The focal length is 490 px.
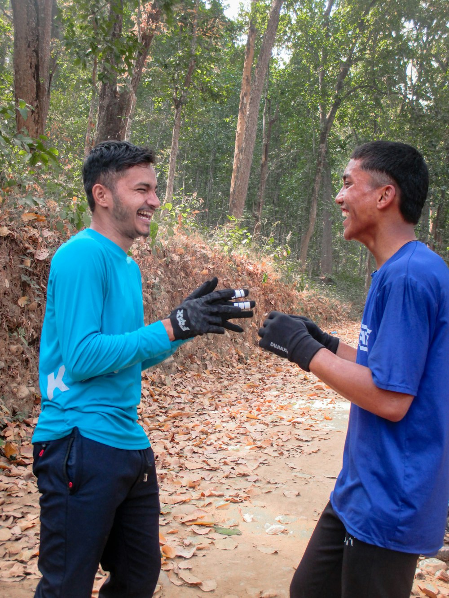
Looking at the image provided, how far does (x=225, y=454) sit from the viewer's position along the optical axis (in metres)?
5.46

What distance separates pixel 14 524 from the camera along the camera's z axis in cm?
375

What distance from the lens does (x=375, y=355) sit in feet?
5.82

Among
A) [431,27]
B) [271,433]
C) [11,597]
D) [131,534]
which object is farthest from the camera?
[431,27]

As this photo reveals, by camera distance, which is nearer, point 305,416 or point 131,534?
point 131,534

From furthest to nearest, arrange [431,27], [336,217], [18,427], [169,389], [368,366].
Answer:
[336,217] → [431,27] → [169,389] → [18,427] → [368,366]

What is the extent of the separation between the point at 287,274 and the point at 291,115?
14940 millimetres

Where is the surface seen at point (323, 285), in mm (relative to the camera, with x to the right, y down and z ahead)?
(5211, -682, 25422)

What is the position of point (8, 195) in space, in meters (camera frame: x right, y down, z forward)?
(-2.72, -1.30, 6.11)

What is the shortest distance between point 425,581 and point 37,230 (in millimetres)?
5465

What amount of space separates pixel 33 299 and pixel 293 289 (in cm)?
1113

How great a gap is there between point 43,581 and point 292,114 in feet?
91.2

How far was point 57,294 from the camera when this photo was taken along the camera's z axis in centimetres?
207

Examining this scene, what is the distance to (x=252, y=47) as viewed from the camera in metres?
17.0

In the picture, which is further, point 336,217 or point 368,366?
point 336,217

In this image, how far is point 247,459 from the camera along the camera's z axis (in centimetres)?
538

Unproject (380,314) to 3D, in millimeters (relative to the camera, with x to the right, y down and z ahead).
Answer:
(610, 61, 1896)

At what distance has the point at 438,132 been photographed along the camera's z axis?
21.5 m

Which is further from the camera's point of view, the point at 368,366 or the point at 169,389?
the point at 169,389

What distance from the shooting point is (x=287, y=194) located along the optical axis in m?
31.0

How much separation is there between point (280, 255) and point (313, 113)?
1369 centimetres

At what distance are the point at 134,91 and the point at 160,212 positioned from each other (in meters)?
2.63

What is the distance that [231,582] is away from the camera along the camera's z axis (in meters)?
3.24
